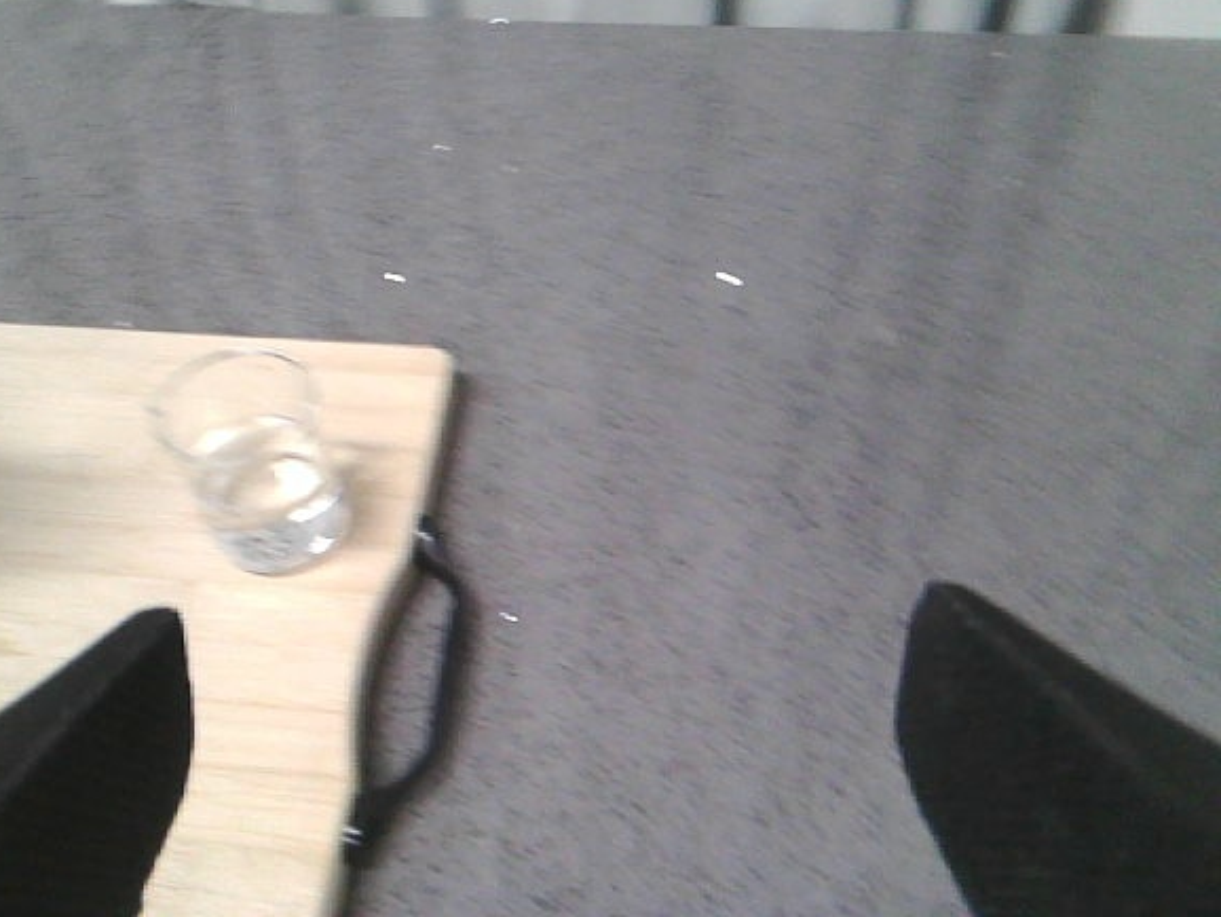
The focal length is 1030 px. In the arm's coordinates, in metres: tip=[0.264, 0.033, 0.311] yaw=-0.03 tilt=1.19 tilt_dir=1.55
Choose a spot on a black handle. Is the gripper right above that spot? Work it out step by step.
Black handle: pixel (379, 801)
Where the gripper would land: below the picture
Gap right in the picture ≈ -0.056 m
Gap up in the picture ≈ 0.072 m
Picture right, in the arm's axes = (cos(yaw), sin(yaw)) = (cos(-0.03), sin(-0.03)) = (1.000, -0.030)
Picture up, in the arm's axes = (-sin(yaw), cos(yaw)) = (0.030, 1.000)
Move = gap right * picture right + gap up * picture up = -0.056 * (1.000, -0.030) + 0.072 * (0.030, 1.000) = (-0.054, 0.074) m
Goal = tip + move = (0.264, 0.033) + (-0.054, 0.074) = (0.210, 0.107) m
Distance to move = sqrt((-0.054)^2 + 0.074^2) = 0.092 m
Lined up (within 0.02 m)? 0.092 >= 0.02, so no
